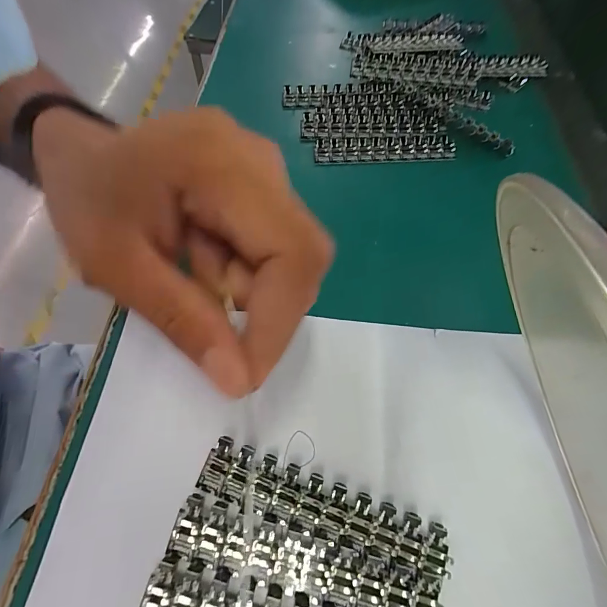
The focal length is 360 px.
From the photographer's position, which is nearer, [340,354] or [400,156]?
[340,354]

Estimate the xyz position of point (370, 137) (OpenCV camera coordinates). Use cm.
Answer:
(5.3, -13.2, 28.4)

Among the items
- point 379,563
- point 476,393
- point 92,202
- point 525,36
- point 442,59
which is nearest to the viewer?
point 92,202

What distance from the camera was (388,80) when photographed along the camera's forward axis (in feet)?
1.030

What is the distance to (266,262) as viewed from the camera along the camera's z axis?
96mm

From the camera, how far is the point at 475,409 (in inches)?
7.29

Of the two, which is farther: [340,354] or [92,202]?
[340,354]

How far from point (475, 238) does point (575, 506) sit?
0.718 ft

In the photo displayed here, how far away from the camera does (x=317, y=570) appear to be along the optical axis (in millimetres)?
146

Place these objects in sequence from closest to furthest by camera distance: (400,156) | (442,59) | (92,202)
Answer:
(92,202) < (400,156) < (442,59)

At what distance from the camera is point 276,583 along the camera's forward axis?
145 millimetres

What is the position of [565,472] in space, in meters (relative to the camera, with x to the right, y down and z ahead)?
(0.122, 0.078, 0.166)

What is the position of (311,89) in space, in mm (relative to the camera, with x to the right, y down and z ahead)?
(7, -188, 314)

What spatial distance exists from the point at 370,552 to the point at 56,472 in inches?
5.71

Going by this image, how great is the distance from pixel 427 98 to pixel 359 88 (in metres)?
0.059

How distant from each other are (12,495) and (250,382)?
293 mm

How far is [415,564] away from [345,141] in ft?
0.876

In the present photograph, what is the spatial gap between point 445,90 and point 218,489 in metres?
0.348

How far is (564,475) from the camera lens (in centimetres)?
16.5

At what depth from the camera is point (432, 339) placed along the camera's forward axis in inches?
7.87

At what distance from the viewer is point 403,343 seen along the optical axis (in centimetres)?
19.9

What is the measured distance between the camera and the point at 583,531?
0.153 metres

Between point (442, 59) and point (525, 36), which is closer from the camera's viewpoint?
point (442, 59)
